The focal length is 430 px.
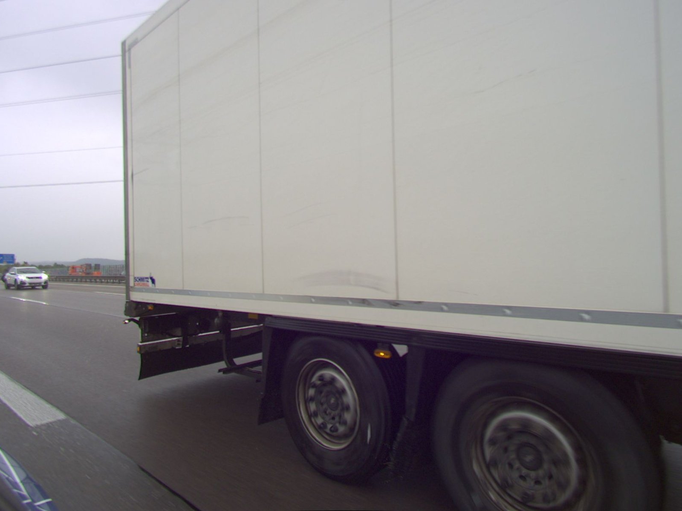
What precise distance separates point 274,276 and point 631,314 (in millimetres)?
2158

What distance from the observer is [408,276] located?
2294 millimetres

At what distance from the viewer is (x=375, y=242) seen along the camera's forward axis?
2.46 metres

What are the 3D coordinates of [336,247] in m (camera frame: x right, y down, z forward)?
(-0.03, -0.05, 2.63)

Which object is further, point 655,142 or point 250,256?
point 250,256

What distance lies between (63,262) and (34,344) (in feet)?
14.4

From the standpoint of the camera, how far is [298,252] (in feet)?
9.35

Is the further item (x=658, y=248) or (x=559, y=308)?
(x=559, y=308)

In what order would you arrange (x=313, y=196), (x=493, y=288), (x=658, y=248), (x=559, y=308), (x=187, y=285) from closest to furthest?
(x=658, y=248) < (x=559, y=308) < (x=493, y=288) < (x=313, y=196) < (x=187, y=285)

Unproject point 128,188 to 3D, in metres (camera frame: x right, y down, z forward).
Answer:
(-2.33, -0.71, 4.67)

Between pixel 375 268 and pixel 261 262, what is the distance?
1066mm

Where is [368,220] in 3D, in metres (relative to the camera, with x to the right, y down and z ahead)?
(0.16, -0.20, 2.47)

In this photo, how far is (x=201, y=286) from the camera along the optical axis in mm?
3688

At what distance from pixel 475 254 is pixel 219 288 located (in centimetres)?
222

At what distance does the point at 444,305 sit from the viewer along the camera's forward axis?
2082mm

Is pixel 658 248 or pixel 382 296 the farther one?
pixel 382 296

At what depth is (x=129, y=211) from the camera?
4636mm

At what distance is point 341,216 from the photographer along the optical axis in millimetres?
2597

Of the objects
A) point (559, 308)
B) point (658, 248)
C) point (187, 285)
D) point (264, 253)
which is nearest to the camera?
point (658, 248)

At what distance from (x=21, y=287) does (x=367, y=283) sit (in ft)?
123

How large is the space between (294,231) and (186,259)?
1.52 meters

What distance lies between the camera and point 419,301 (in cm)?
226

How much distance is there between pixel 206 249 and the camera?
3669 millimetres
